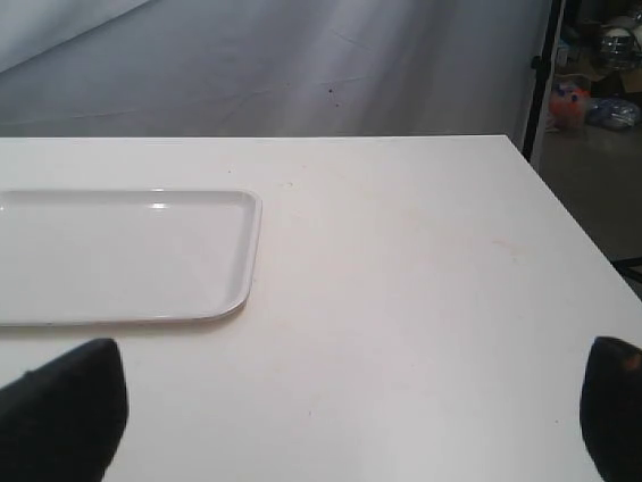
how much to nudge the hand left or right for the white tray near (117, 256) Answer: left by 19.2 centimetres
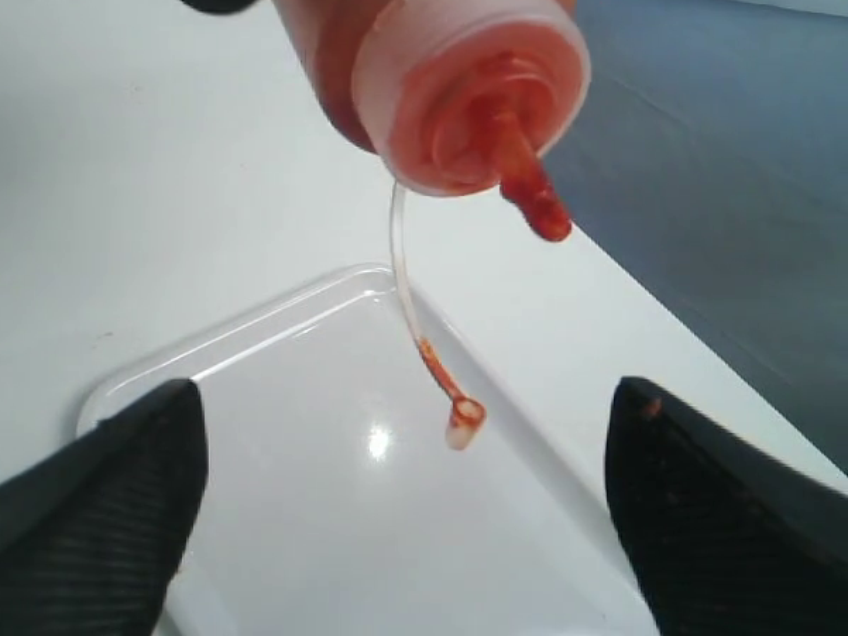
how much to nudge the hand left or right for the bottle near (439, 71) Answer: right by 0.7 centimetres
